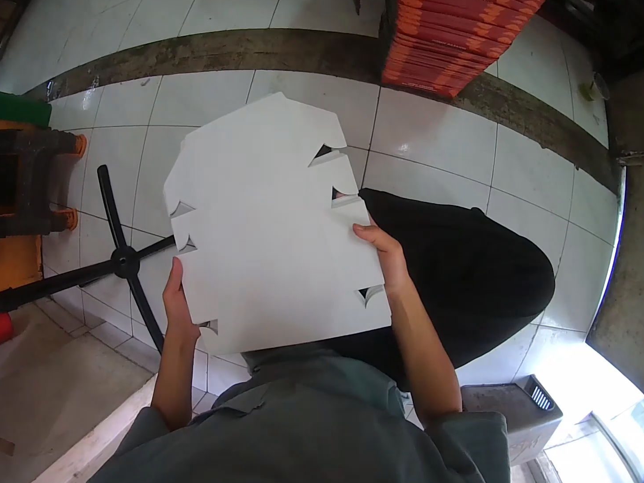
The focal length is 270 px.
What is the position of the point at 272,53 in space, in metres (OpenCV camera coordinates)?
(-0.110, -0.456, 0.533)

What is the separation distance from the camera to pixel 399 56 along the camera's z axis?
377 millimetres

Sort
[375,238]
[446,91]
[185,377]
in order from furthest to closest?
[446,91] → [185,377] → [375,238]

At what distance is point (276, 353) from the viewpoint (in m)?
0.432

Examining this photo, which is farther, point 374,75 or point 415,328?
point 374,75

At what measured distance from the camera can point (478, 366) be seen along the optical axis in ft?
1.956

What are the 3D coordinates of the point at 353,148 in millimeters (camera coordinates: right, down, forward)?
(68, -197, 549)

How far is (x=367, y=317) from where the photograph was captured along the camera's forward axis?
34.4 centimetres

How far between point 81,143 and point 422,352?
106.7cm

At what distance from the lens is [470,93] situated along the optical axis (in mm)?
505

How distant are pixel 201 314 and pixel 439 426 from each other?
1.231ft

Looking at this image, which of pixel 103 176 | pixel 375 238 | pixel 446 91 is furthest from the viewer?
pixel 103 176

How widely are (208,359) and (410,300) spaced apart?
58.9cm

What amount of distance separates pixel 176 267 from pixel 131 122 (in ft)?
1.832

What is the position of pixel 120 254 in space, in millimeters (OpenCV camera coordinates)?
(-541, 34, 585)

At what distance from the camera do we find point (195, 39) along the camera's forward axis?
1.764 ft

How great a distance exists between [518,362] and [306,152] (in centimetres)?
78.5

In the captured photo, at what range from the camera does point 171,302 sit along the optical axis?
339 mm

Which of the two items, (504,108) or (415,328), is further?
(504,108)

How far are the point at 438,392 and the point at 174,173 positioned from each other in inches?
19.89

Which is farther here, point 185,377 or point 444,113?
point 444,113

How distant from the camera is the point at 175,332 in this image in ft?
1.102

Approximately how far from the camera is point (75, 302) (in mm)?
682
